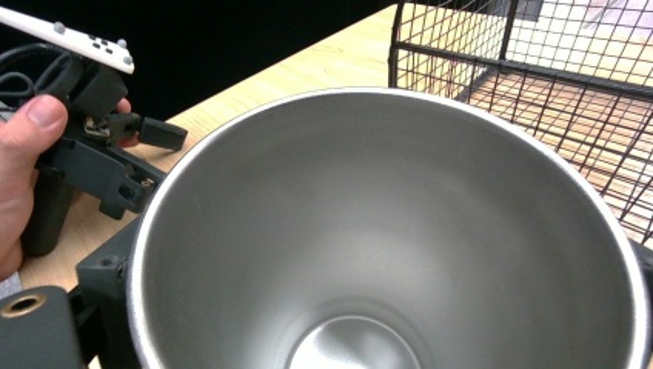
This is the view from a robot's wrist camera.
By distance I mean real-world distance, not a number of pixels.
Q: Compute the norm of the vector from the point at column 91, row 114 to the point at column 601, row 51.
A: 48.6 cm.
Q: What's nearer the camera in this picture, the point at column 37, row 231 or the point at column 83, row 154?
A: The point at column 83, row 154.
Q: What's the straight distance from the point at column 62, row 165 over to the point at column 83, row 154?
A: 1.5 cm.
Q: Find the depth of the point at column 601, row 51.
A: 36.2 cm.
